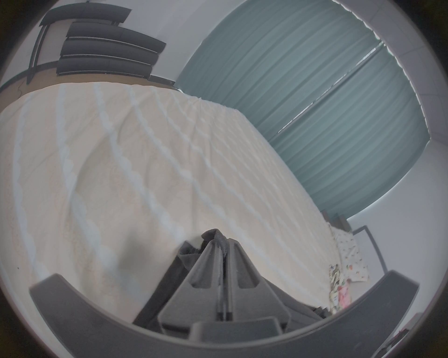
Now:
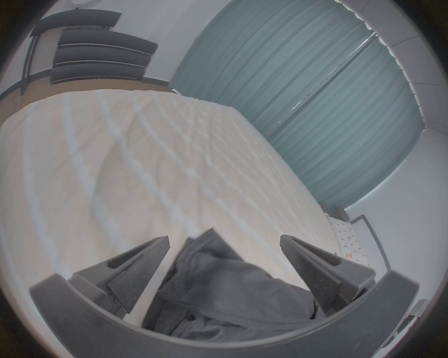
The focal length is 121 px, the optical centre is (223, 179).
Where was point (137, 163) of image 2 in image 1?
[127, 160]
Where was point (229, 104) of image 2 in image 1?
[234, 107]
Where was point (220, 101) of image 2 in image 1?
[225, 104]
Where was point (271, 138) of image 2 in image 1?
[275, 144]
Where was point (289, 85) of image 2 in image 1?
[295, 91]
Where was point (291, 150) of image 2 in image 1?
[294, 157]
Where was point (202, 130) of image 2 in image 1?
[203, 130]
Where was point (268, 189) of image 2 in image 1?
[271, 196]
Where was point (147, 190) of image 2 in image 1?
[134, 191]
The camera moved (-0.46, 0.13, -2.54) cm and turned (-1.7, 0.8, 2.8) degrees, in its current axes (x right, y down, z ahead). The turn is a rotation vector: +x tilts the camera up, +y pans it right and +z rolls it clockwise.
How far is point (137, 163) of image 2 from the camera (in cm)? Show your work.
In image 1: (127, 160)
Lens distortion: too large to triangulate
Depth ≈ 16.6 cm
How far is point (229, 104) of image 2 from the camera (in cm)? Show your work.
In image 1: (234, 107)
Lens distortion: too large to triangulate
Depth ≈ 141.5 cm
